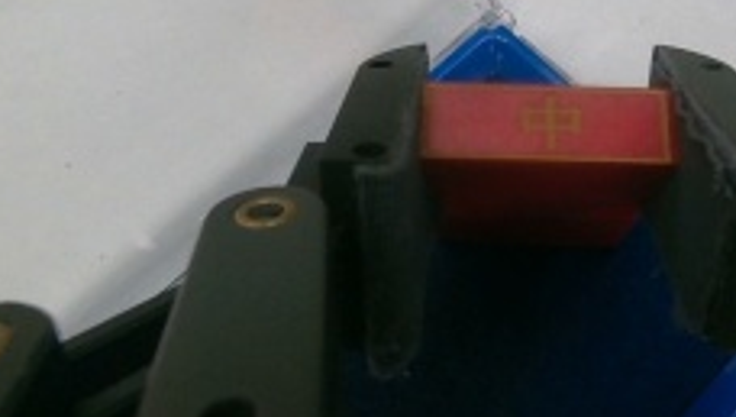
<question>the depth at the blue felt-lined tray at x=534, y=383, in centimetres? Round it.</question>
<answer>11 centimeters.</answer>
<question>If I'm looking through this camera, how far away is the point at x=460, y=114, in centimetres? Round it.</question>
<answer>10 centimeters.</answer>
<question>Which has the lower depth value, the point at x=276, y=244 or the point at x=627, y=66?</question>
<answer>The point at x=276, y=244.</answer>
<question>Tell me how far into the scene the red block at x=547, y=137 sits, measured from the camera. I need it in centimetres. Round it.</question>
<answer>9 centimeters.</answer>
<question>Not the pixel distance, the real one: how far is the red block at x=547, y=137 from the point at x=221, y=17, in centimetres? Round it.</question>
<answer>10 centimeters.</answer>
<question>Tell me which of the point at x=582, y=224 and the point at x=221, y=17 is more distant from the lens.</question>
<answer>The point at x=221, y=17.</answer>
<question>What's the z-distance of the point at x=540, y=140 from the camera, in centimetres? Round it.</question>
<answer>9 centimeters.</answer>
